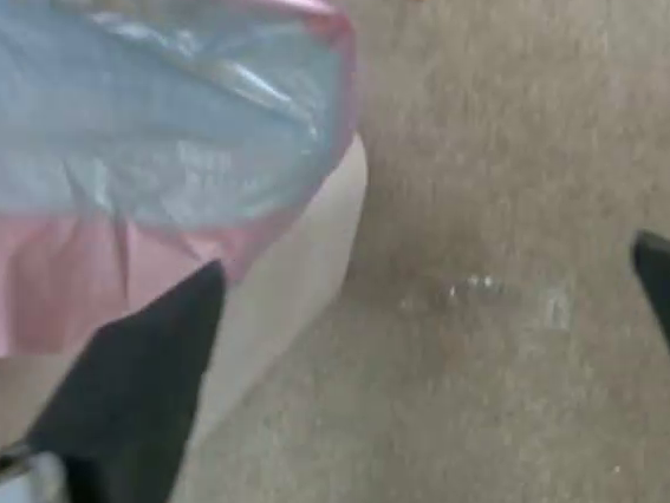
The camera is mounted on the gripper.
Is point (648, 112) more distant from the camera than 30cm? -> yes
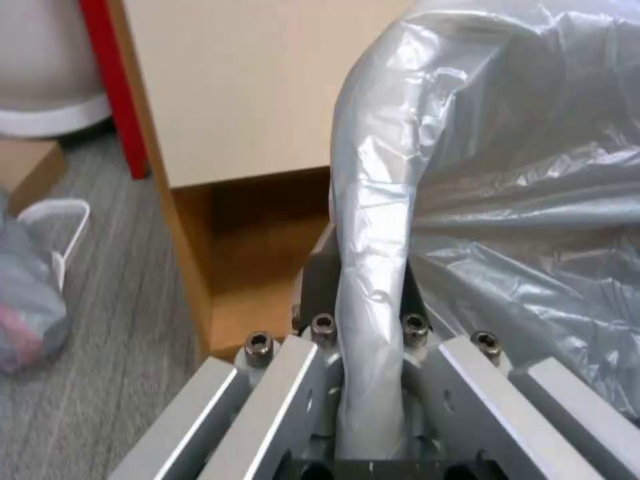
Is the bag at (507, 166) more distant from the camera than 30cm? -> no
